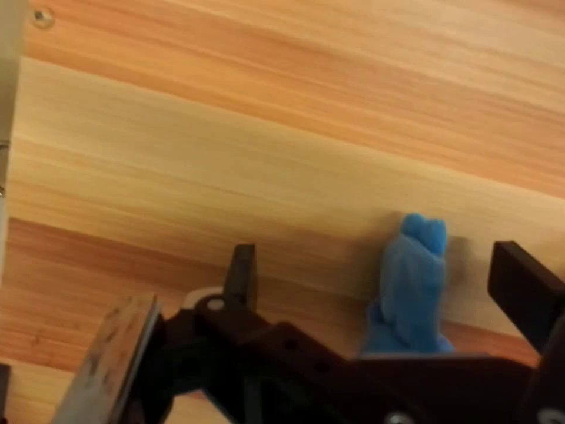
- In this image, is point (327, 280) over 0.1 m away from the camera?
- Yep
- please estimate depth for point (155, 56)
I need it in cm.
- The camera is 17.3 cm from point (155, 56).
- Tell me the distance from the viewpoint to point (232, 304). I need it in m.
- 0.115 m.
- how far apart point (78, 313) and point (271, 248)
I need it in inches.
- Estimated: 3.4 in.
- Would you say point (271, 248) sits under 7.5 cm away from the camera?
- Nope
